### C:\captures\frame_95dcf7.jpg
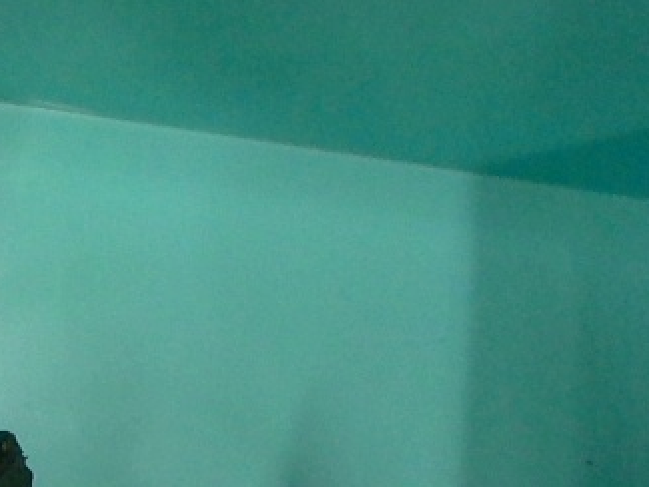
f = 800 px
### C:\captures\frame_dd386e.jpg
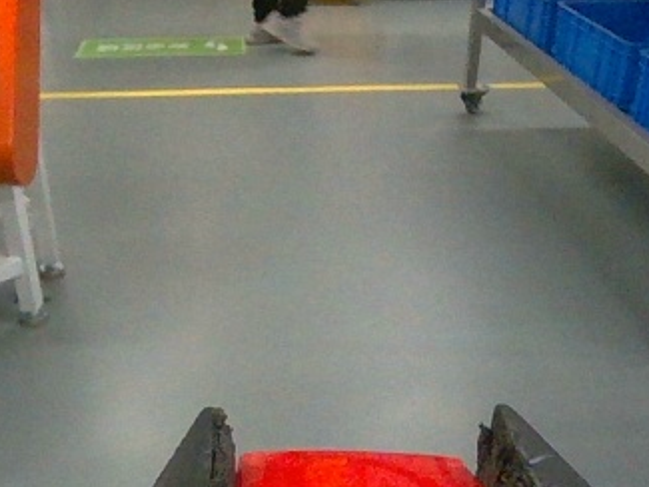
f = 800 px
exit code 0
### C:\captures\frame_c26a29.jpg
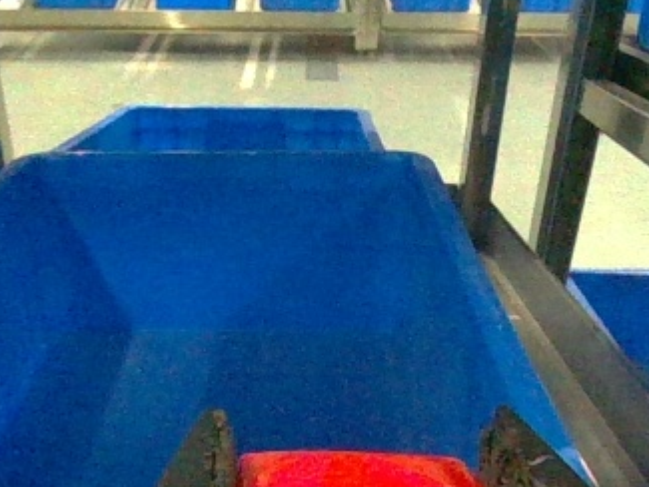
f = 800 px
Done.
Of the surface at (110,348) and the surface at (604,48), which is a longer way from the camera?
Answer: The surface at (604,48).
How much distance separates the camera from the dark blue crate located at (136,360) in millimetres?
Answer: 655 millimetres.
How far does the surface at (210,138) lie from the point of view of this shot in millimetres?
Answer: 1073 millimetres.
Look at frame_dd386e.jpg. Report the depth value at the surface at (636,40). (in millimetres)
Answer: 2404 millimetres.
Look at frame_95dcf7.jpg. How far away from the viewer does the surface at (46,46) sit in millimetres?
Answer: 173 millimetres.
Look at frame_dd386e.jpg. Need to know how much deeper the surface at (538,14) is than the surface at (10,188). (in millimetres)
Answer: 785 millimetres.
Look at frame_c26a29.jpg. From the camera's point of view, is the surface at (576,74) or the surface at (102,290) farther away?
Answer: The surface at (576,74).
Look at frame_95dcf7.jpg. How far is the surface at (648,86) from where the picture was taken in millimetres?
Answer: 166 millimetres.
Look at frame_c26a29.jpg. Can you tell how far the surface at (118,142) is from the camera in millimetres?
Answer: 973 millimetres.
